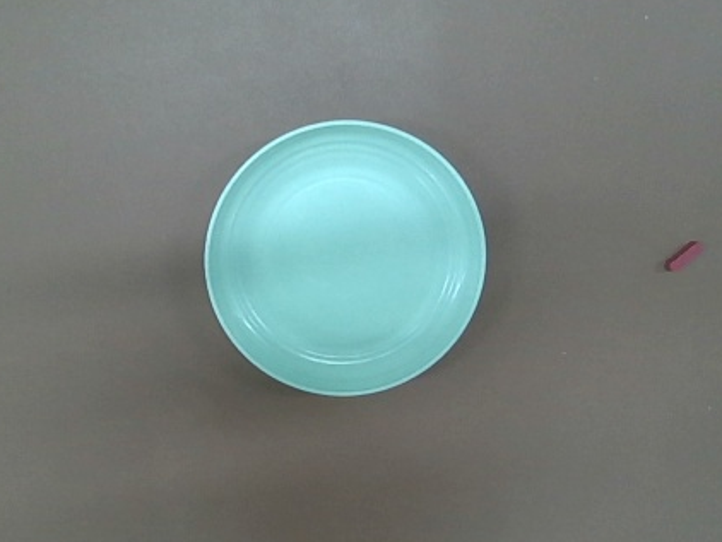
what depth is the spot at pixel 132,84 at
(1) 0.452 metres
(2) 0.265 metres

1

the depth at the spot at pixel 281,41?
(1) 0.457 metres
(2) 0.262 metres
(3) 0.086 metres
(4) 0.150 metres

1

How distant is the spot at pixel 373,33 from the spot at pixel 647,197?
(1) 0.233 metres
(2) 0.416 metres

1

